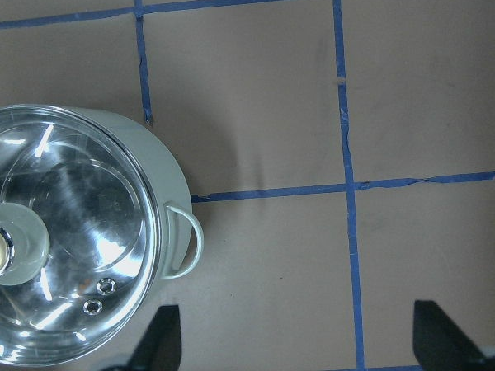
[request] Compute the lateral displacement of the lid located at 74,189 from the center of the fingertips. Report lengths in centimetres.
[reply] left by 23.8
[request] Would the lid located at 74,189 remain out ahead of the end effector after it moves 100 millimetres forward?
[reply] yes
